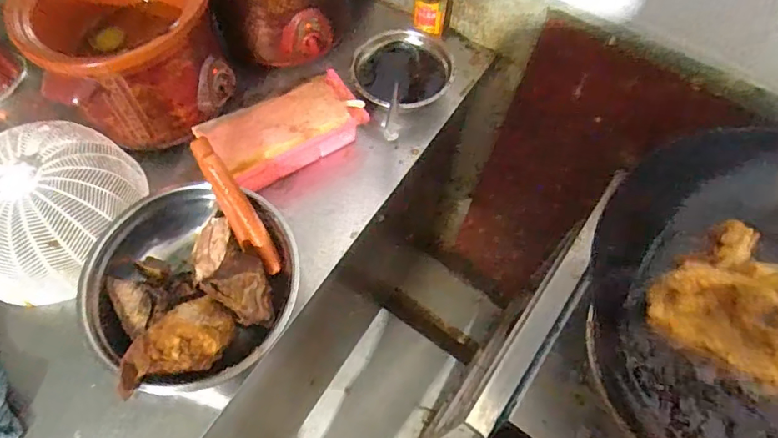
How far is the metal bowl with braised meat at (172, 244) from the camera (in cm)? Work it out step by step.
Opposite edges: (78, 288), (299, 288)
Physical size ≈ 25.6 cm
Apparent size = 299 − 78 = 221 px
Focal length ≈ 520 px
Depth = focal length × physical size / apparent size = 520 × 25.6 / 221 = 60.2 cm
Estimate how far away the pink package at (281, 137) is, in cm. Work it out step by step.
Opposite edges: (221, 161), (362, 101)
Physical size ≈ 21.1 cm
Apparent size = √((362 − 221)² + (161 − 101)²) = 153 px
Depth = focal length × physical size / apparent size = 520 × 21.1 / 153 = 71.7 cm
